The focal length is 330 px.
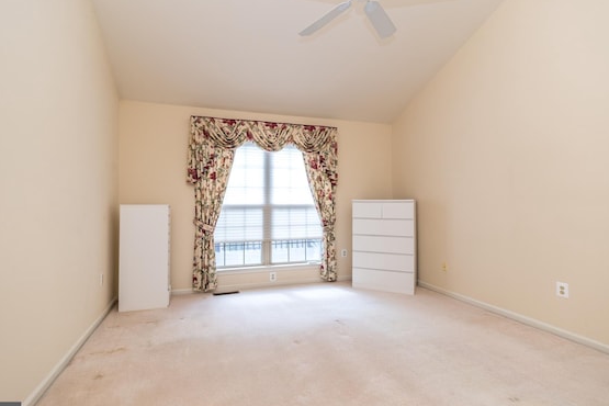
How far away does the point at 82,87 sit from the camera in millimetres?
2498

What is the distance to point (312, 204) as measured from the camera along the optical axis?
4793mm

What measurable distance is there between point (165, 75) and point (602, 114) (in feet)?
13.2

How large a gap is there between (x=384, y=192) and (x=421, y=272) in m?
1.30

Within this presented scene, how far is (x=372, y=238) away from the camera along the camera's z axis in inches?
171

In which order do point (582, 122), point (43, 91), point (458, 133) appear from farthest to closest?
point (458, 133), point (582, 122), point (43, 91)

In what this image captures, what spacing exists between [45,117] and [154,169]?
215 centimetres

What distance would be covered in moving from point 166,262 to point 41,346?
1.70 metres

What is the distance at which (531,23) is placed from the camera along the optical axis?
9.82 ft

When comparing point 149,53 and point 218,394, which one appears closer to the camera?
point 218,394

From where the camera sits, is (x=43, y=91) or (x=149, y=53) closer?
(x=43, y=91)

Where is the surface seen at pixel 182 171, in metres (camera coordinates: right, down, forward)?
(-1.54, -0.40, 4.11)

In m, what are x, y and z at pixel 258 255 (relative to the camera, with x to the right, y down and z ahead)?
(-0.64, 0.71, 4.56)

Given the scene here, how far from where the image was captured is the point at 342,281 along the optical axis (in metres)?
4.79

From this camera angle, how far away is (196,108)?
4.18 metres

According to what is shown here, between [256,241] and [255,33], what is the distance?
2588 millimetres

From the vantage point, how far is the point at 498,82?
3342 mm

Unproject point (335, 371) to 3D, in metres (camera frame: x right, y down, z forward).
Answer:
(0.20, 1.12, 2.25)

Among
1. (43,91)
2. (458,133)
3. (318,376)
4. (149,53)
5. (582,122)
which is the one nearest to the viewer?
(43,91)

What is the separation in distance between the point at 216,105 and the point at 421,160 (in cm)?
282

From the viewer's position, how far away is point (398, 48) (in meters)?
3.62

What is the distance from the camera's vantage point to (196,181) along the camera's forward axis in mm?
4100

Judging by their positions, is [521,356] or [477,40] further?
[477,40]
